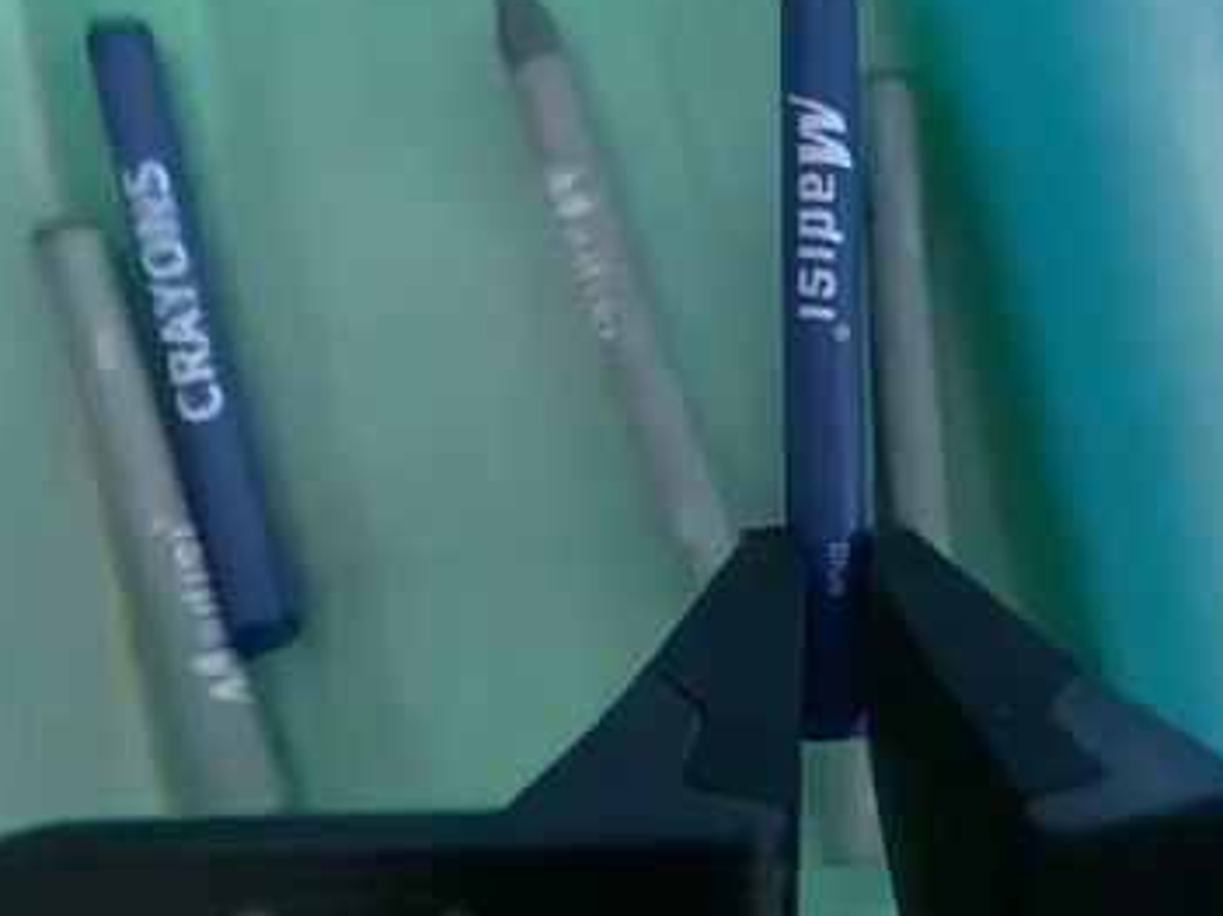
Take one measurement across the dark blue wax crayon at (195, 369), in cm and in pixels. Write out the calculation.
Actual size ≈ 8.0 cm
Opposite edges: (107, 24), (266, 648)
Size in pixels = sqrt((266 - 107)^2 + (648 - 24)^2) = 644 px
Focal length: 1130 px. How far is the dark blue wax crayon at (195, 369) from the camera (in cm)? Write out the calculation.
Depth = focal length * actual size / size in pixels = 1130 * 8.0 / 644 = 14.0 cm
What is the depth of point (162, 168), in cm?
14.0
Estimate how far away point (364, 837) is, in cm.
3.5
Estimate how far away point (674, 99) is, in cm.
15.1
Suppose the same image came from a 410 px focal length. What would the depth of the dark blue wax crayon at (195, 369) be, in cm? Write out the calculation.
Depth = focal length * actual size / size in pixels = 410 * 8.0 / 644 = 5.1 cm
